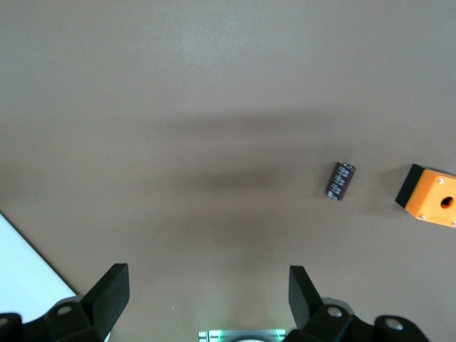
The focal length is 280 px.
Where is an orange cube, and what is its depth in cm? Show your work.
Position in the image: (429, 196)
Edges: (423, 220), (436, 169)
Size in the image = √((436 − 423)² + (220 − 169)²) = 53 px
True size ≈ 8.4 cm
Depth = focal length × true size / size in the image = 280 × 8.4 / 53 = 44.4 cm
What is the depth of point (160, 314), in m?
0.603
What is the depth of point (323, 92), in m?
0.435
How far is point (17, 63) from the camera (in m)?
0.427
